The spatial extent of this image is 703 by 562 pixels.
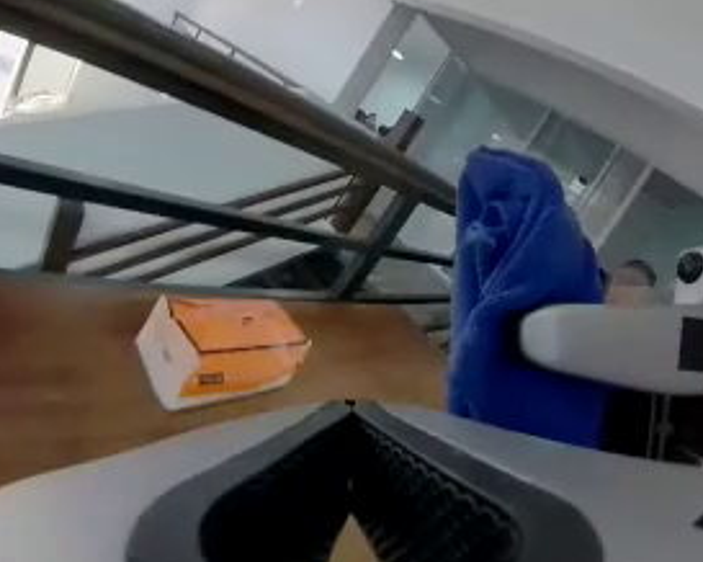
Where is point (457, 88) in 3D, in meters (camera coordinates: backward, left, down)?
(-4.438, -1.358, -2.392)

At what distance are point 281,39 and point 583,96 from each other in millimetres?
3445

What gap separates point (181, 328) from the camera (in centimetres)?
34.4

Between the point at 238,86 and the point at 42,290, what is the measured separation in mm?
338

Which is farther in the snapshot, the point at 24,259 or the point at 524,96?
the point at 524,96

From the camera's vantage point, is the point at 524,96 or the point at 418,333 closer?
the point at 418,333

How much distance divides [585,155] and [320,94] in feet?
9.394

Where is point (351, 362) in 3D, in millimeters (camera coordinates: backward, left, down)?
(-598, 0, 124)

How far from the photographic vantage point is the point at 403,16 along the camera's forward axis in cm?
318.1

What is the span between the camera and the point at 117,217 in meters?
1.951

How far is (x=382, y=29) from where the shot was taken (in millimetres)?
3158

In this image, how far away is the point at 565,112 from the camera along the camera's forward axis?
3.616 metres

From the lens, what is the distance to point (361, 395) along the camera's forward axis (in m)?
0.545

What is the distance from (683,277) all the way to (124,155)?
216.5cm

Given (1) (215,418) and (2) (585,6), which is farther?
(2) (585,6)

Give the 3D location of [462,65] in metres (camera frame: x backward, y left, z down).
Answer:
(-4.266, -1.404, -2.635)

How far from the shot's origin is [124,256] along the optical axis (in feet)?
6.811

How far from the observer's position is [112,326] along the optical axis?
1.233ft

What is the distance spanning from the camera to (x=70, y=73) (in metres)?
5.472

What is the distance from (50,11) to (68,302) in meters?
0.299

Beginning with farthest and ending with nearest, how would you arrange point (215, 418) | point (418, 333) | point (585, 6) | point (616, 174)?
1. point (616, 174)
2. point (585, 6)
3. point (418, 333)
4. point (215, 418)

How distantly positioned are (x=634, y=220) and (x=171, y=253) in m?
4.058

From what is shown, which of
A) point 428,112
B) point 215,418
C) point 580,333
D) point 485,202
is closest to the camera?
point 580,333
